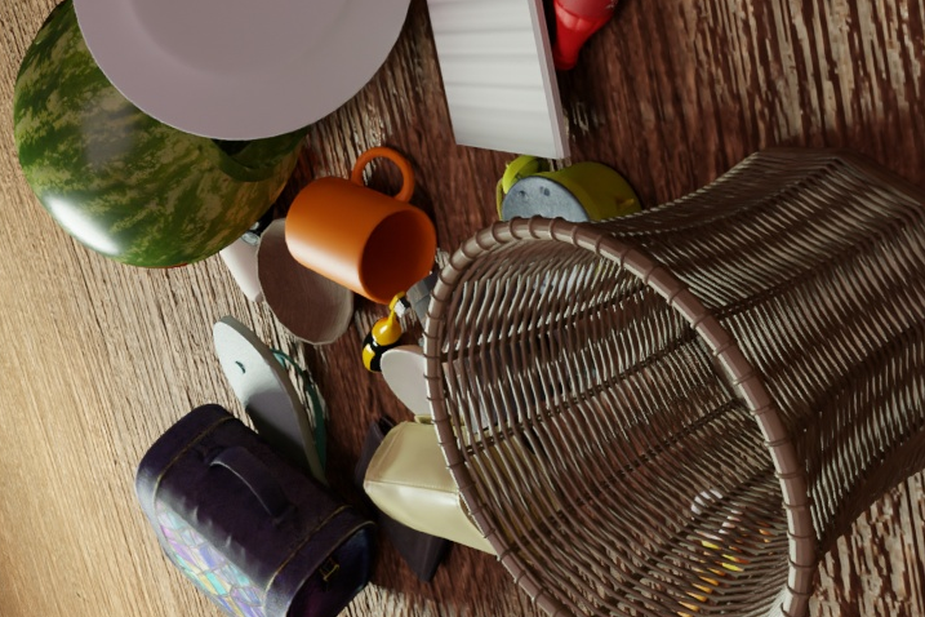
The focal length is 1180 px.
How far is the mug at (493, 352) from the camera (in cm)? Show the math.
Edge pixels: (414, 288), (596, 287)
Actual span across the line of sight ≈ 12.4 cm
Span in the image = sqrt((596 - 414)^2 + (288 - 287)^2) = 182 px
Depth = focal length * actual span / span in the image = 1180 * 12.4 / 182 = 80.4 cm
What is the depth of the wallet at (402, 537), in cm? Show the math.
Edge pixels: (366, 435), (434, 576)
Actual span across the line of sight ≈ 13.8 cm
Span in the image = sqrt((434 - 366)^2 + (576 - 435)^2) = 157 px
Depth = focal length * actual span / span in the image = 1180 * 13.8 / 157 = 103.7 cm
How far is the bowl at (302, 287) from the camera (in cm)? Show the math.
Edge pixels: (260, 237), (346, 330)
Actual span across the line of sight ≈ 11.1 cm
Span in the image = sqrt((346 - 260)^2 + (330 - 237)^2) = 127 px
Depth = focal length * actual span / span in the image = 1180 * 11.1 / 127 = 103.1 cm
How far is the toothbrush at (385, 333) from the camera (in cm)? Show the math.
Edge pixels: (407, 301), (364, 367)
Actual span across the line of sight ≈ 6.3 cm
Span in the image = sqrt((407 - 364)^2 + (367 - 301)^2) = 79 px
Depth = focal length * actual span / span in the image = 1180 * 6.3 / 79 = 94.1 cm
